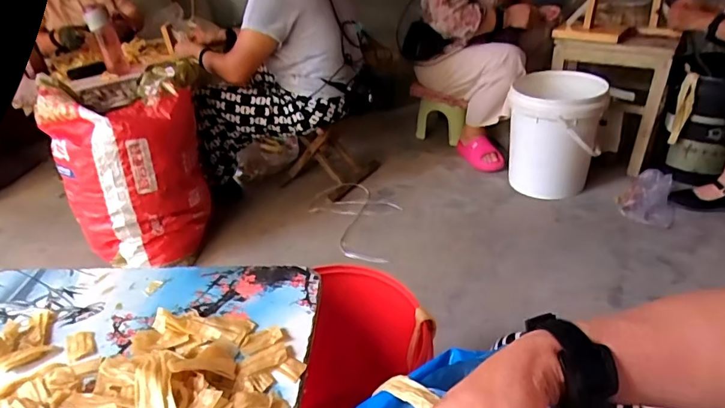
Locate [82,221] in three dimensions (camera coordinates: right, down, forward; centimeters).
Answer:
(-74.1, 4.5, 121.1)

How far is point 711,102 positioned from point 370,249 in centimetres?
105.4

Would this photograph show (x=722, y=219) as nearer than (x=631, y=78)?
Yes

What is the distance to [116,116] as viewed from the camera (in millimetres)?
1127

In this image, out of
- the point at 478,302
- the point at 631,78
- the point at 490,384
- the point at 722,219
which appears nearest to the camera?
the point at 490,384

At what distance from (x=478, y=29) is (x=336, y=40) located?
0.451 meters

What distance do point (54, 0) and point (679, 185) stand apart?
2.155 m

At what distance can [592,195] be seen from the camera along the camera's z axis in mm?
1435

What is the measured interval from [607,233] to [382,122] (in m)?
0.811

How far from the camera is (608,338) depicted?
1.025ft

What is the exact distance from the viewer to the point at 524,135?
4.737ft

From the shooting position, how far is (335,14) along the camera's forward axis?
1234 millimetres

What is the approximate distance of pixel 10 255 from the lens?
1.384 metres

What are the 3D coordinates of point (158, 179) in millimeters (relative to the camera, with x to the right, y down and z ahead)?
(-528, -63, 1182)

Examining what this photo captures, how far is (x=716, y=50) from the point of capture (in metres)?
1.445

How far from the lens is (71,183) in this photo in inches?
45.47

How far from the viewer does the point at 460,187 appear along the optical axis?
5.007 ft

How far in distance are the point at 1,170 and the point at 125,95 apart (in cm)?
77.6

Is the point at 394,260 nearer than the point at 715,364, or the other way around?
the point at 715,364

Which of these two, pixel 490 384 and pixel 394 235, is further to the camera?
pixel 394 235

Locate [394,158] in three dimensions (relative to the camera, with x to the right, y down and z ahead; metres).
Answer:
(0.120, -0.169, 1.710)

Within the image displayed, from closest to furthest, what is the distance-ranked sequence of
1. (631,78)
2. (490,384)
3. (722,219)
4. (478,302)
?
(490,384) → (478,302) → (722,219) → (631,78)

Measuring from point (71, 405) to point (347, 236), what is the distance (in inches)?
36.39
